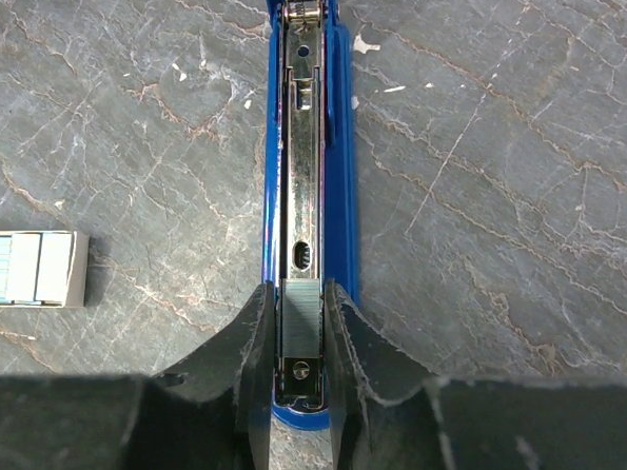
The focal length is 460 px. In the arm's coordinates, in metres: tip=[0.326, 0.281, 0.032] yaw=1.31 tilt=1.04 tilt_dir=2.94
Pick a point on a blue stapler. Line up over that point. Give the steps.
Blue stapler: at (309, 171)
Going straight down, the gripper lands at: (300, 292)
Error right in the picture ≈ 0.005 m
Error up in the picture ≈ 0.036 m
Picture right, in the arm's axes = (cos(yaw), sin(yaw)) = (cos(1.31), sin(1.31)) = (0.258, 0.966)
Picture up, in the arm's axes = (-sin(yaw), cos(yaw)) = (-0.966, 0.258)
Move = error right × picture right + error up × picture up = 0.005 × (0.258, 0.966) + 0.036 × (-0.966, 0.258) = (-0.033, 0.014) m
Goal = tip + move = (0.326, 0.281) + (-0.033, 0.014) = (0.293, 0.295) m
Distance to move = √((-0.033)² + 0.014²) = 0.036 m
Lined up before moving (within 0.02 m)? 0.036 ≥ 0.02, so no
